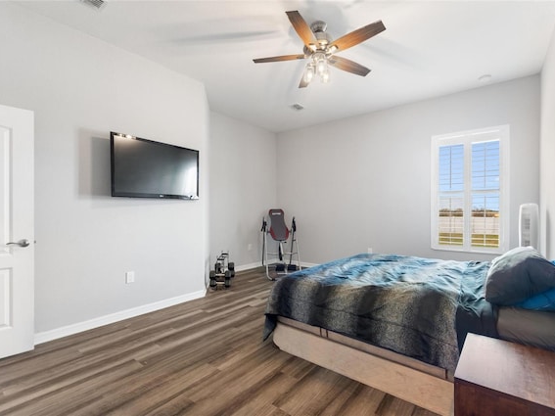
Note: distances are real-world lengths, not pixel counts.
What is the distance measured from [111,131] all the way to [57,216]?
102 cm

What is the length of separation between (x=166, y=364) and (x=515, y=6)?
418 centimetres

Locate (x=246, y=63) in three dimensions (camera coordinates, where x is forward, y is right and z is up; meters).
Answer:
(3.36, -0.37, 1.74)

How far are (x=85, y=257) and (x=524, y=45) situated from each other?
5.09 metres

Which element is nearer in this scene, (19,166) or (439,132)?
(19,166)

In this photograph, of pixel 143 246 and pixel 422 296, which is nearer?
pixel 422 296

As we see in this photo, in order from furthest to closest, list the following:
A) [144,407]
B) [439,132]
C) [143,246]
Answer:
[439,132]
[143,246]
[144,407]

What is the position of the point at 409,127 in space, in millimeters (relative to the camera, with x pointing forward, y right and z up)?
(4485, 2174, 1316)

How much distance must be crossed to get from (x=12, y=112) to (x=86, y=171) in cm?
72

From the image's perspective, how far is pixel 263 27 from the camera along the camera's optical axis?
8.85 ft

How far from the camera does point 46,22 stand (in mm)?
2681

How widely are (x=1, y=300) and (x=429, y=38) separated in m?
4.57

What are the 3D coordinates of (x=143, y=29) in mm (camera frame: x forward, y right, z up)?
(2815, -1322, 1766)

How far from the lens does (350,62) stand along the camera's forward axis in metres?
2.64

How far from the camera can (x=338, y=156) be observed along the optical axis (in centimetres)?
534

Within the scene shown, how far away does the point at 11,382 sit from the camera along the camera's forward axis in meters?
2.04

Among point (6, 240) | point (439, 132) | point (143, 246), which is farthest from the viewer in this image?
point (439, 132)

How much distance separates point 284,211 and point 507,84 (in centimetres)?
427

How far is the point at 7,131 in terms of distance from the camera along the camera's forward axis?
241 centimetres

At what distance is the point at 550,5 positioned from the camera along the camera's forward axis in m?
2.30

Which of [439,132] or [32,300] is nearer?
[32,300]

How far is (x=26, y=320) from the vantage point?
2.46 meters

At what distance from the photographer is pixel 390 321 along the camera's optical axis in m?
1.83
